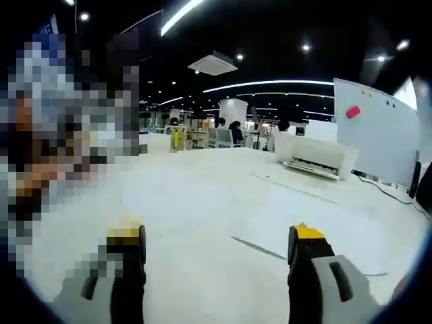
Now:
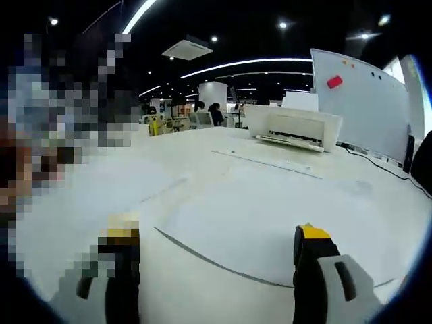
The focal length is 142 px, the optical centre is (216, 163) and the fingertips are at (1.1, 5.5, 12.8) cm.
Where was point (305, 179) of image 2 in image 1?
[322, 202]
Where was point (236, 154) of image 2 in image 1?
[262, 176]
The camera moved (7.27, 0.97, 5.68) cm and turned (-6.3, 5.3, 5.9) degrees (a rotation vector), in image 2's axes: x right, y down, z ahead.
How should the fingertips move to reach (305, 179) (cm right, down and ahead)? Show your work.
Same point in image 1: (322, 202)
Lens distortion: too large to triangulate
Depth ~ 22.4 cm
Right of the camera ~ 16.4 cm
Down from the camera ~ 2.9 cm
From the fingertips = (right, down, depth) - fingertips = (16.4, 2.9, 22.4) - (1.1, 5.5, 12.8) = (15.3, -2.6, 9.6) cm
Would closing now pinch that exact spot? no
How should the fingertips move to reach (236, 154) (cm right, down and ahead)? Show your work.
Same point in image 1: (262, 176)
Lens distortion: too large to triangulate
Depth ~ 36.6 cm
Right of the camera = (x - centre x) * depth / focal length = (236 - 216) * 36.6 / 142 = 5.2 cm
Down from the camera = (y - centre y) * depth / focal length = (154 - 163) * 36.6 / 142 = -2.3 cm
From the fingertips = (right, down, depth) - fingertips = (5.2, -2.3, 36.6) - (1.1, 5.5, 12.8) = (4.1, -7.8, 23.8) cm
Would closing now pinch that exact spot? no
